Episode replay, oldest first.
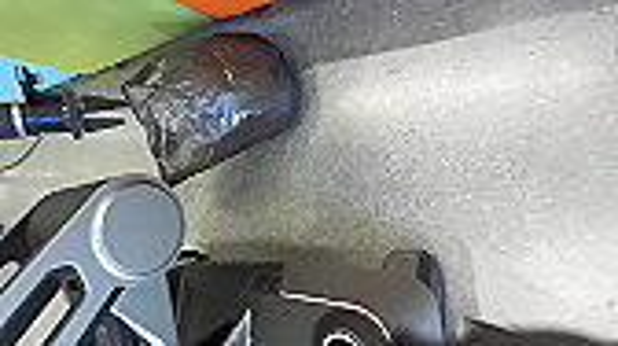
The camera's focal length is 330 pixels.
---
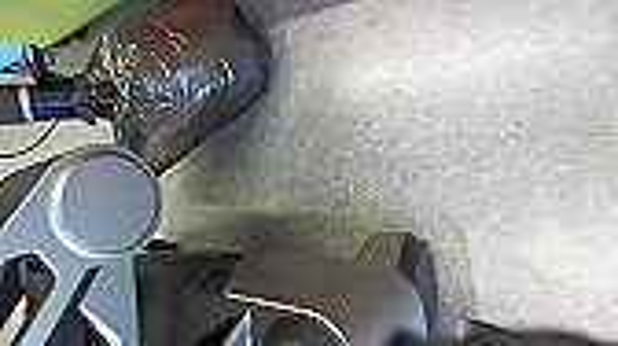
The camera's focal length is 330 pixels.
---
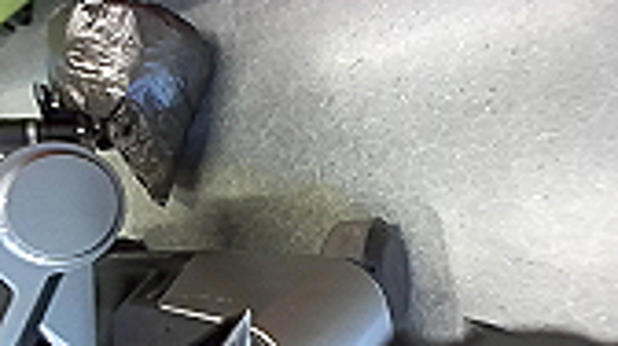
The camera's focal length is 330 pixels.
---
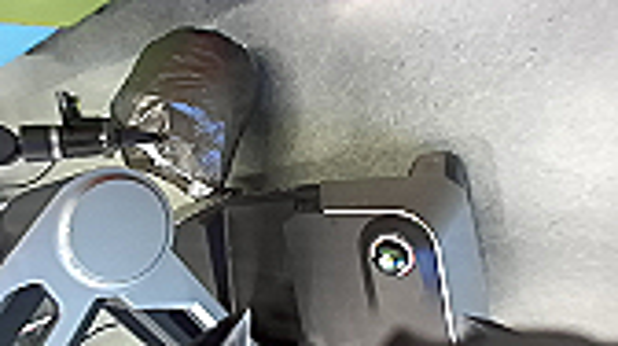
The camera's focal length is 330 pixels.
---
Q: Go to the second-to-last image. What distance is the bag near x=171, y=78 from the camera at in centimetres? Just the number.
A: 51.0
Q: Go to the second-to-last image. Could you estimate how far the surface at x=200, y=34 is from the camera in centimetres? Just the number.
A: 53.0
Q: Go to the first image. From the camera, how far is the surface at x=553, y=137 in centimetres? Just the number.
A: 49.2
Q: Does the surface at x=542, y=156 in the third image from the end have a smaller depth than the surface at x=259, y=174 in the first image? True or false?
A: true
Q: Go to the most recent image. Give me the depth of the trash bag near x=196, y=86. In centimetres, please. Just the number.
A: 62.9
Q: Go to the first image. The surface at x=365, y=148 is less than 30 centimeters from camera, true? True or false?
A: false
